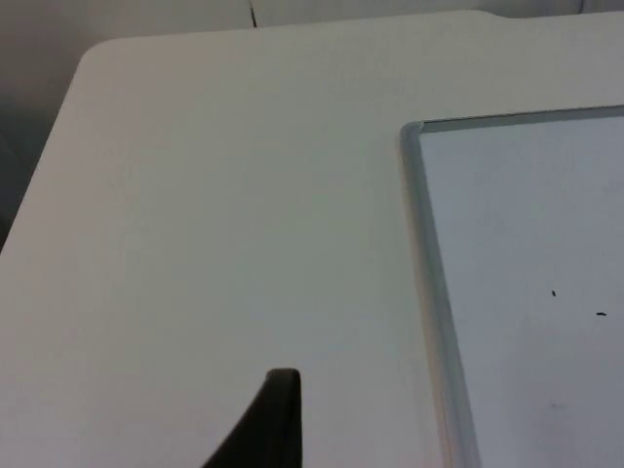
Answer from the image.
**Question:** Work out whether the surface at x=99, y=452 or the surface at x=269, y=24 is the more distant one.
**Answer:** The surface at x=269, y=24

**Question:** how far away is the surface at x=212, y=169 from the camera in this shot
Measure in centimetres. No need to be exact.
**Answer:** 57 centimetres

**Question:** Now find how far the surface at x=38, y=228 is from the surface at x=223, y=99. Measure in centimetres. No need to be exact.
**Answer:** 23 centimetres

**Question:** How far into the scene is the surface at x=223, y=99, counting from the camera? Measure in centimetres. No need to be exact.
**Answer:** 64 centimetres

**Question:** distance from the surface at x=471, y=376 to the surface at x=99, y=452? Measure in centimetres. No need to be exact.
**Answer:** 25 centimetres

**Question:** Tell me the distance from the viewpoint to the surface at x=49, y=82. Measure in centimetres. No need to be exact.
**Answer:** 79 centimetres

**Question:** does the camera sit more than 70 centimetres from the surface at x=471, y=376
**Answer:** No

